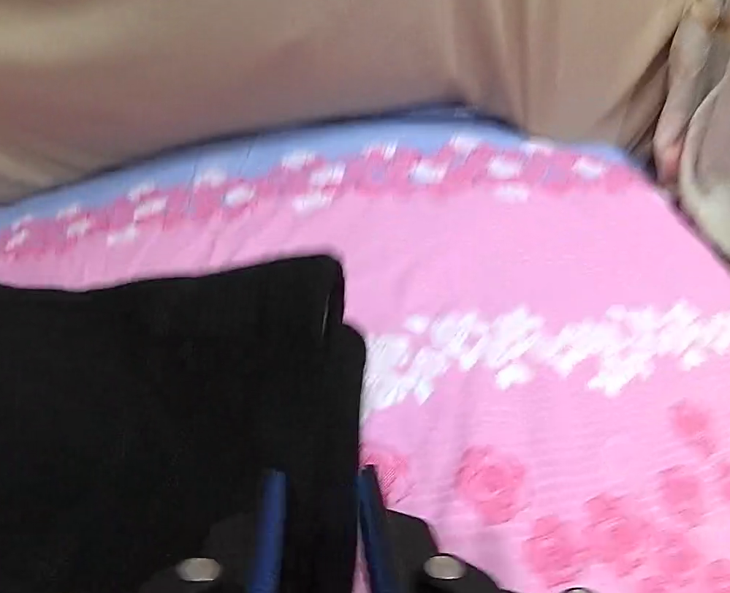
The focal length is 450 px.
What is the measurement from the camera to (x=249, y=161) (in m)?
0.502

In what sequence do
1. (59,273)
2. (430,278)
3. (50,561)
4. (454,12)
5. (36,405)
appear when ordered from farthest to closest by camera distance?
(454,12), (59,273), (430,278), (36,405), (50,561)

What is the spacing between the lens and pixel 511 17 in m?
0.415

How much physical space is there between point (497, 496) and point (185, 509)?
0.133 meters

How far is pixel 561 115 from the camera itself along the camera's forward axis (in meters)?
0.486

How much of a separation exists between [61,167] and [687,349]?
2.347 ft

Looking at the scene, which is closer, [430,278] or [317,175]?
[430,278]

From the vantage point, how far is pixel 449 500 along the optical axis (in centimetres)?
17.6

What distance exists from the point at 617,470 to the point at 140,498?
21.9 centimetres

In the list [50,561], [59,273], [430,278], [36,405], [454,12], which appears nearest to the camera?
[50,561]

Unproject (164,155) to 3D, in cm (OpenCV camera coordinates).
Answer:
(-25.8, -19.7, 54.2)

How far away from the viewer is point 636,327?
0.262 metres

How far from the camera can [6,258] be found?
39.9 cm

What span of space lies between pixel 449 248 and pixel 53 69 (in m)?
0.455

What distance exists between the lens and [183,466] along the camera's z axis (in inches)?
6.81

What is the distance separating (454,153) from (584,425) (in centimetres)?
35.8

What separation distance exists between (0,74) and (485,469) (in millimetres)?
604

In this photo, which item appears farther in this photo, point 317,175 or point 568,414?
point 317,175

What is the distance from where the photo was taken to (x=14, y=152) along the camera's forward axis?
467mm

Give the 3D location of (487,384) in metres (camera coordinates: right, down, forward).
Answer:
(0.065, 0.044, 0.229)

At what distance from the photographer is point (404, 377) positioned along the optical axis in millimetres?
233

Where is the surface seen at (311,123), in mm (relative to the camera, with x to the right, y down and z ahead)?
(-62, -220, 541)
